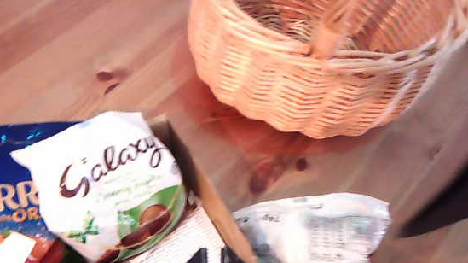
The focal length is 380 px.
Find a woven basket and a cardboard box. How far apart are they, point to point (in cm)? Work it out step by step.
Woven basket: at (280, 77), depth ≈ 29.4 cm
Cardboard box: at (197, 190), depth ≈ 33.2 cm
Offset across the image ≈ 10.9 cm
Depth offset = 33.2 - 29.4 = 3.8 cm
Distance = √(offset across the image² + depth offset²) = √(10.9² + 3.8²) = 11.5 cm
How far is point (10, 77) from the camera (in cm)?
39.9
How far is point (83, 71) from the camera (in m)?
0.404
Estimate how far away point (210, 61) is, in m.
0.326
